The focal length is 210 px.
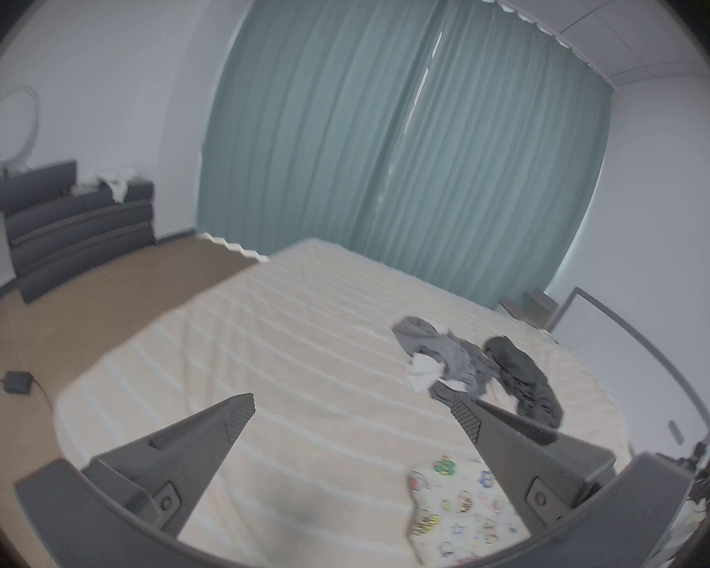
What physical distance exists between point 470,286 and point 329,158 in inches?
58.94

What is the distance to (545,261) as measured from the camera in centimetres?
145.4

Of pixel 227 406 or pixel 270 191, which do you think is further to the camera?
pixel 270 191

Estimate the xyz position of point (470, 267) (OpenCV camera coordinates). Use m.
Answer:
(0.922, -0.138, 1.567)

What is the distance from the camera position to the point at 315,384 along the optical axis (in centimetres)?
44.2

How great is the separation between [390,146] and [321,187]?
0.587 m

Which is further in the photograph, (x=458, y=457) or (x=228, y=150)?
(x=228, y=150)

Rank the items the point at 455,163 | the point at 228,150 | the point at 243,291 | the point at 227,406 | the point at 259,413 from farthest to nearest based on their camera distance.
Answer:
1. the point at 228,150
2. the point at 455,163
3. the point at 243,291
4. the point at 259,413
5. the point at 227,406

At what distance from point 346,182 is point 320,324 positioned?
1.206 meters

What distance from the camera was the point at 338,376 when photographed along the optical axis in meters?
0.485

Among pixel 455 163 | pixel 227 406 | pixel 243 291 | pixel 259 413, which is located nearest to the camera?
pixel 227 406

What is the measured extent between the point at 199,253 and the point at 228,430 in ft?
6.690

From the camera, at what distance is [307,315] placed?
0.663 meters

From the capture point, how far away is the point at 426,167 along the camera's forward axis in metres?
1.344

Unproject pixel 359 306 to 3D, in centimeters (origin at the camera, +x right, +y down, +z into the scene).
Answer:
(1.9, 8.6, 82.2)

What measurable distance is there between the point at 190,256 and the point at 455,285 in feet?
7.346

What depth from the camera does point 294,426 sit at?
336mm

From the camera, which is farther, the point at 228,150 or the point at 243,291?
the point at 228,150

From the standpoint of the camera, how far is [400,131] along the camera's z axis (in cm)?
127.4

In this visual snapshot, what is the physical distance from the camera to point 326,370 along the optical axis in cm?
49.0

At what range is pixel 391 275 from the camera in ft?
4.115

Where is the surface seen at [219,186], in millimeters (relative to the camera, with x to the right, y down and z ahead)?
(-1198, -884, 1589)

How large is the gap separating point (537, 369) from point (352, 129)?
68.18 inches
